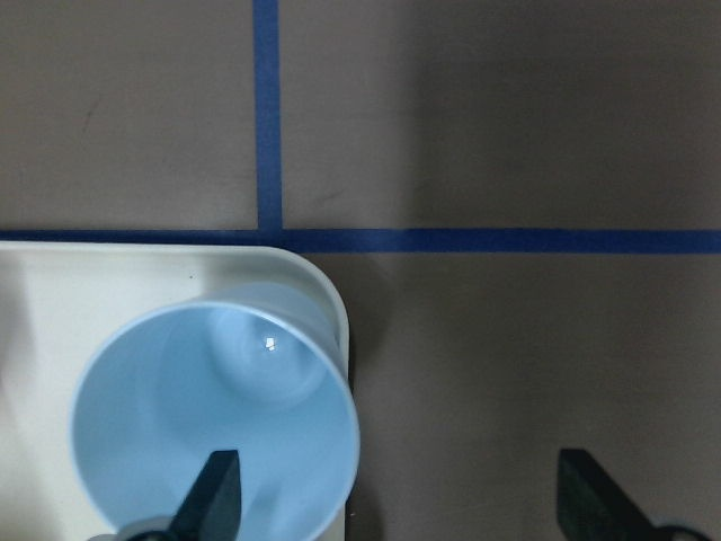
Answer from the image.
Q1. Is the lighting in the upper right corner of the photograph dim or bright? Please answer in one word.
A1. Dim

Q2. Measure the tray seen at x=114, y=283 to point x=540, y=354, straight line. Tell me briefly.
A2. Somewhere around 18.0 cm.

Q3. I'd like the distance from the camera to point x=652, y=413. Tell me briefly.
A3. Approximately 22.8 cm.

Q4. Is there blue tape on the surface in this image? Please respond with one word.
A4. Yes

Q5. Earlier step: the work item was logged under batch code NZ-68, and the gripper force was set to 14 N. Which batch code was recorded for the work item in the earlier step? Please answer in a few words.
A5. Batch code NZ-68

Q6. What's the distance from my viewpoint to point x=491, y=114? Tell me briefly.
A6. The depth is 20.5 cm.

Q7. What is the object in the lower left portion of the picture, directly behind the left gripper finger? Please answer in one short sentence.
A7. It is a light blue cup.

